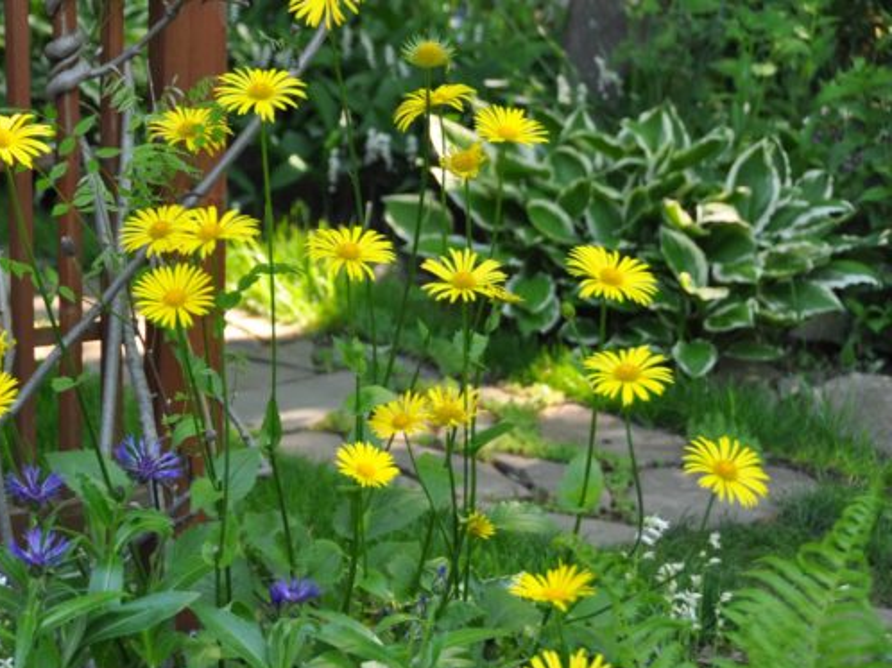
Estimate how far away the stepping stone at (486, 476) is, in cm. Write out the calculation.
Edge pixels: (394, 458), (531, 494)
True size ≈ 35.4 cm
Size in the image = √((531 - 394)² + (494 - 458)²) = 142 px
Focal length ≈ 1790 px
Depth = focal length × true size / size in the image = 1790 × 35.4 / 142 = 446.2 cm
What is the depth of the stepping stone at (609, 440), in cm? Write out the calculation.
Edge pixels: (538, 417), (681, 456)
True size ≈ 40.1 cm
Size in the image = √((681 - 538)² + (456 - 417)²) = 148 px
Depth = focal length × true size / size in the image = 1790 × 40.1 / 148 = 485.0 cm
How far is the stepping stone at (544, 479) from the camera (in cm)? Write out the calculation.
Edge pixels: (494, 466), (601, 469)
True size ≈ 27.1 cm
Size in the image = √((601 - 494)² + (469 - 466)²) = 107 px
Depth = focal length × true size / size in the image = 1790 × 27.1 / 107 = 453.4 cm
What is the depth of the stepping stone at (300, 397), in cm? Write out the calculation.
Edge pixels: (232, 406), (352, 393)
True size ≈ 34.4 cm
Size in the image = √((352 - 232)² + (406 - 393)²) = 121 px
Depth = focal length × true size / size in the image = 1790 × 34.4 / 121 = 508.9 cm
